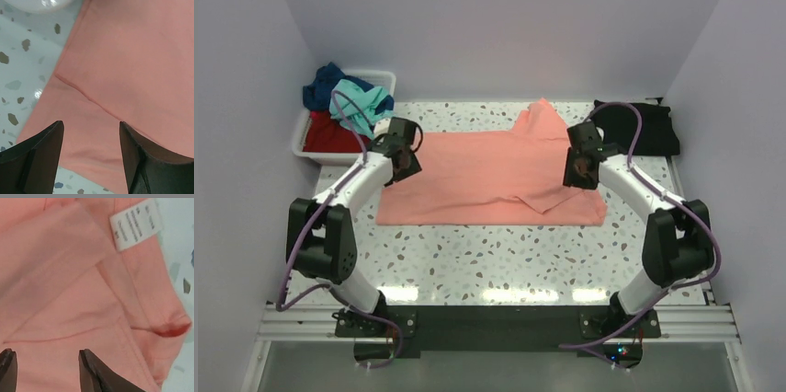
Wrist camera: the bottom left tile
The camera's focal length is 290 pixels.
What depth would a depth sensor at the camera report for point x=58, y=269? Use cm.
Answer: 22.0 centimetres
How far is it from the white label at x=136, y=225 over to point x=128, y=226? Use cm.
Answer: 0.5 centimetres
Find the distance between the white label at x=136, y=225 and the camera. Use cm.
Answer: 22.0 centimetres
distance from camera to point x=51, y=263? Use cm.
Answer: 21.8 centimetres
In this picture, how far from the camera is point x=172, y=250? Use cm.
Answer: 23.1 centimetres
